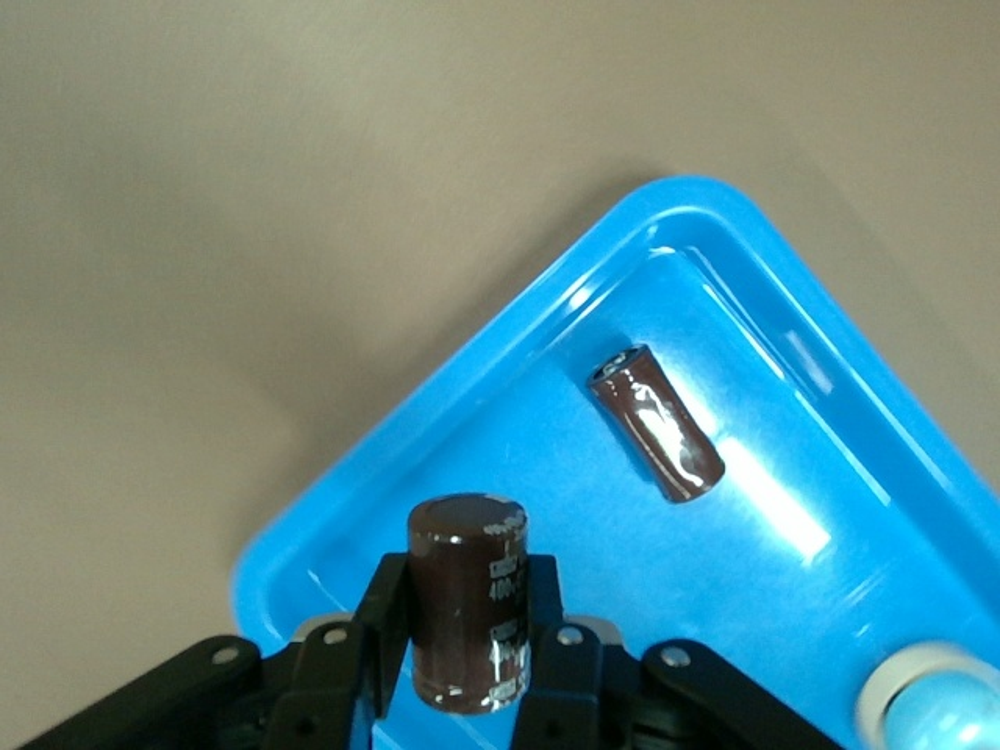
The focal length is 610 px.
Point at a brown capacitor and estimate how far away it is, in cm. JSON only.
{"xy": [466, 538], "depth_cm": 13.5}
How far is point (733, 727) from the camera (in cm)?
9.1
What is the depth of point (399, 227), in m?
0.250
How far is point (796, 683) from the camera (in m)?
0.281
